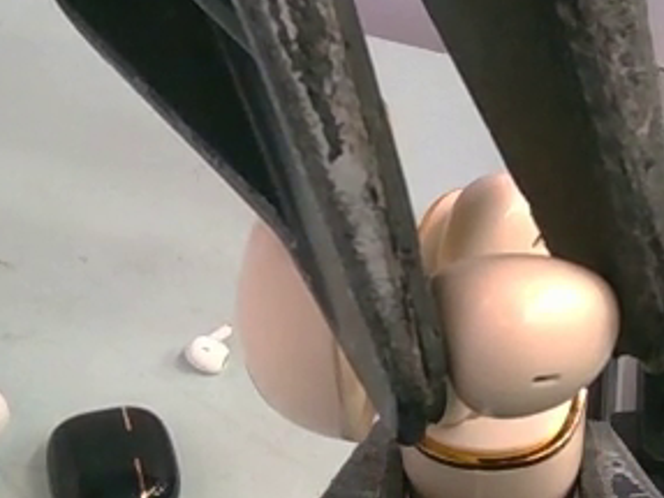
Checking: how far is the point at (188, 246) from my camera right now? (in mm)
521
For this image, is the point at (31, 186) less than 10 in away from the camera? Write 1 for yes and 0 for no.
0
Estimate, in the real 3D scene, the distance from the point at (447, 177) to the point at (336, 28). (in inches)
20.4
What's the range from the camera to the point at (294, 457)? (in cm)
41.6
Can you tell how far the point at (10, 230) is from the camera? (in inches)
20.5
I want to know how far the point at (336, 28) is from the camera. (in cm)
8.0
